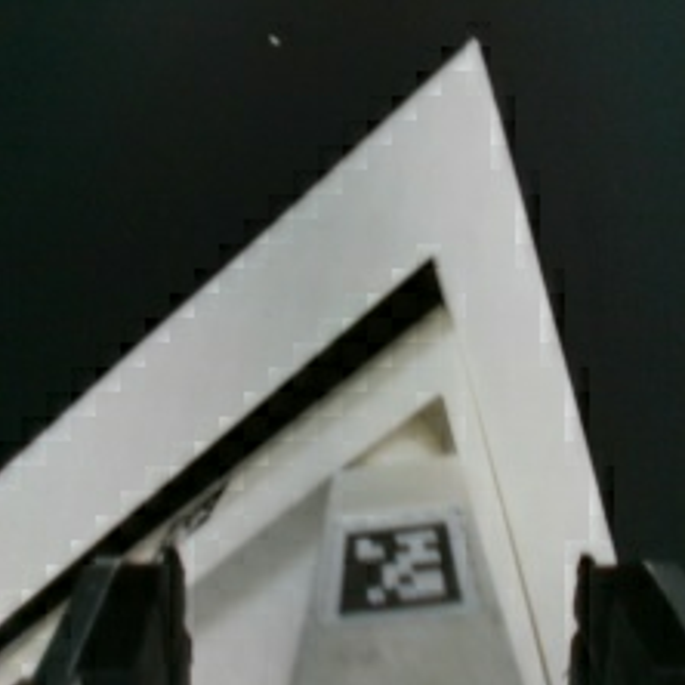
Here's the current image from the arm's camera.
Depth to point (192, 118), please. 5.7 inches
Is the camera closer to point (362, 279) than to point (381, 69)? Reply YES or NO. YES
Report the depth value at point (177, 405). 4.8 inches
